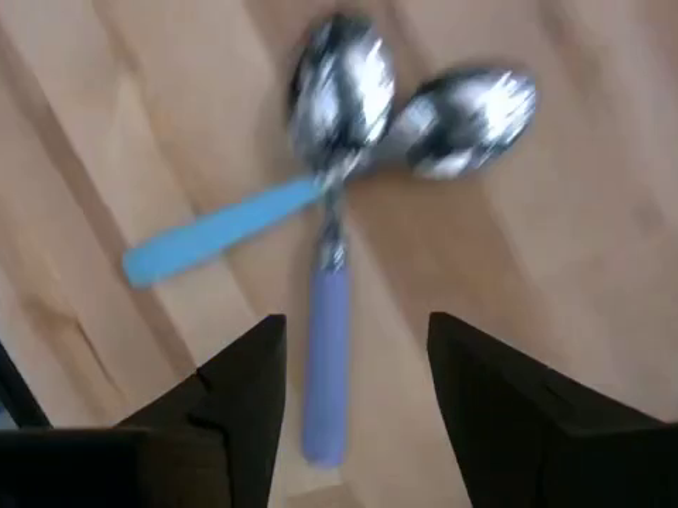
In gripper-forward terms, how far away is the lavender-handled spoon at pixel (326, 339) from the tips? It's 5.0 centimeters.
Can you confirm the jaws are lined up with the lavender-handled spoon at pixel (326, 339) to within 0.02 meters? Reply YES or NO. NO
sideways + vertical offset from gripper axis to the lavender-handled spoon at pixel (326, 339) Move 0.7 centimeters to the left and 3.2 centimeters down.
